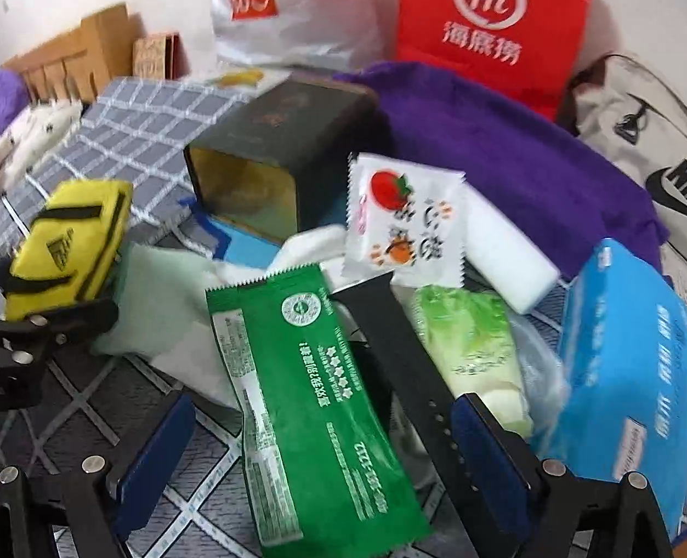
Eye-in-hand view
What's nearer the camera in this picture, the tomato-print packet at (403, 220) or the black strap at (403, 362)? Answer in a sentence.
Pretty sure it's the black strap.
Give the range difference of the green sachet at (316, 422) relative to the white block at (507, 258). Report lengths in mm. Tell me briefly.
Looks like -42 mm.
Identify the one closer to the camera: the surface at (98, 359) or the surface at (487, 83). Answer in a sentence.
It looks like the surface at (98, 359) is nearer.
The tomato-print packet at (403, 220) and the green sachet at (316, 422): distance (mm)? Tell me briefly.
Straight line: 100 mm.
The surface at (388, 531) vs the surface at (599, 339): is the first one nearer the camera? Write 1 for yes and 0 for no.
1
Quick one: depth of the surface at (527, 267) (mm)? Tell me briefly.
Approximately 148 mm.
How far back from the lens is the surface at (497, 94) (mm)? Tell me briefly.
Maybe 332 mm.
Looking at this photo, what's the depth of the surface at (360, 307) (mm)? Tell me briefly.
Maybe 141 mm.
